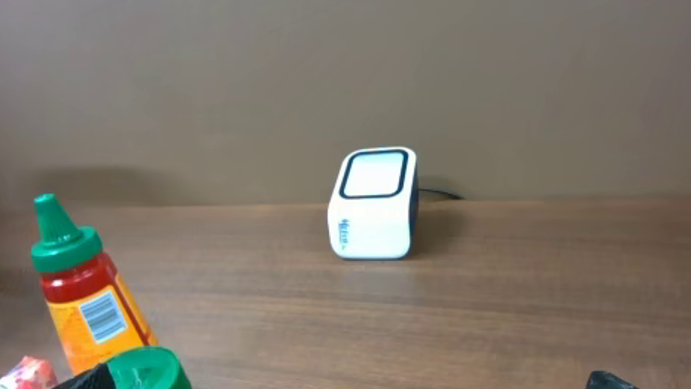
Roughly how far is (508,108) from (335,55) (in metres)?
0.219

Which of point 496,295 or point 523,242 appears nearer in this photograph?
point 496,295

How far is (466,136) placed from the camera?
0.599 metres

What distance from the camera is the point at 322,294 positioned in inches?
18.71

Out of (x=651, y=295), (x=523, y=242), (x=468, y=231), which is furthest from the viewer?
(x=468, y=231)

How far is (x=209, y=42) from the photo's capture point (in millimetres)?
654

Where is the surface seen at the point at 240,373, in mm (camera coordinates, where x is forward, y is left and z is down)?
(385, 85, 145)

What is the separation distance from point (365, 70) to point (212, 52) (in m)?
0.215

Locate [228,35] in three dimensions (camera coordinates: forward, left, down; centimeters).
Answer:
(64.2, 15.3, -20.8)

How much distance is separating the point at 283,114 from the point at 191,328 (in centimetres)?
32.2

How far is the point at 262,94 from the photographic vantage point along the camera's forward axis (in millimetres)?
662

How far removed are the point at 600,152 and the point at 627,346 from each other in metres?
0.283

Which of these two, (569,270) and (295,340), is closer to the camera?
(295,340)

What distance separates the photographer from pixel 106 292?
30.4cm

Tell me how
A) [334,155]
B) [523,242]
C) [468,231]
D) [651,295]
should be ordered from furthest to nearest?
[334,155] → [468,231] → [523,242] → [651,295]

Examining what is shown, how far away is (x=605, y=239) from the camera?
483 millimetres

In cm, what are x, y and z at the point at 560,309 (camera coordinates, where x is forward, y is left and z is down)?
(39.3, -17.8, 9.5)

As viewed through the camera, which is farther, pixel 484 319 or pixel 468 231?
pixel 468 231

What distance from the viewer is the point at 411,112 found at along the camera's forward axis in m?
0.608

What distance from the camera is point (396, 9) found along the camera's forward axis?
1.845 feet

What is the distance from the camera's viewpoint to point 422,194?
2.129 ft

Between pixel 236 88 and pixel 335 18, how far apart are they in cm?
17.4

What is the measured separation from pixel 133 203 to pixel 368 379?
0.616 metres
